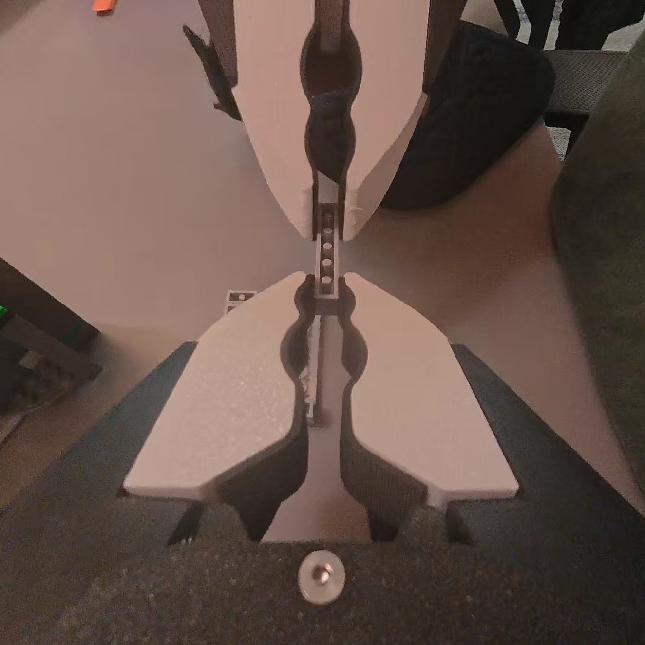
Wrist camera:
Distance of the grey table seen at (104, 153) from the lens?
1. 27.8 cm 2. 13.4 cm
1.
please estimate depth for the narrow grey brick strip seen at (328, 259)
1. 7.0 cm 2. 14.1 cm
2.
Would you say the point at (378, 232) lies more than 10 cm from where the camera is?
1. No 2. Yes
2.
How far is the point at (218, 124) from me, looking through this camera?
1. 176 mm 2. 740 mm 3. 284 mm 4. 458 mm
3.
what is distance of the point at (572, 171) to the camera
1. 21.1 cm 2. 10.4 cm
1.
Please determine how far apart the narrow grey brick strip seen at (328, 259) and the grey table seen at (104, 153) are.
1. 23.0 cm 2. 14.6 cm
1.
